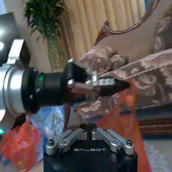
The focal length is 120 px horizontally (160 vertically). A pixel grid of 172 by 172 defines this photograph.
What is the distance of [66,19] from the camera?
2596mm

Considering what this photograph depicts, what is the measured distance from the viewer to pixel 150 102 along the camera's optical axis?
0.73 meters

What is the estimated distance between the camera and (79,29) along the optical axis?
2545 millimetres

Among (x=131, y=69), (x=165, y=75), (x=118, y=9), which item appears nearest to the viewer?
(x=165, y=75)

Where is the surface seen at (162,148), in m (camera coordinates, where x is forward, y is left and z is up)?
(0.803, -0.518, -0.317)

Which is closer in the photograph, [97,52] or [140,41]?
[97,52]

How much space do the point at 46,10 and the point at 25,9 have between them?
394mm

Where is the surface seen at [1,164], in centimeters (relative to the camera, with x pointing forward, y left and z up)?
(136.3, 105.1, -73.1)

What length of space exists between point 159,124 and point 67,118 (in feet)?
2.56

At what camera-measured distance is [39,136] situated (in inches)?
46.21

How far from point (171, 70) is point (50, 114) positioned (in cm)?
117.7

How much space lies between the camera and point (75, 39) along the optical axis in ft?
8.74

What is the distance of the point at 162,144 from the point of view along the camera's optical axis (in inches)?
32.81

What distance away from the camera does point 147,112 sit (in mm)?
840

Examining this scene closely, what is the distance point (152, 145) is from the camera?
33.73 inches

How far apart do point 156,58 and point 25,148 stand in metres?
1.26

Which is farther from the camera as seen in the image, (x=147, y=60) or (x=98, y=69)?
(x=98, y=69)
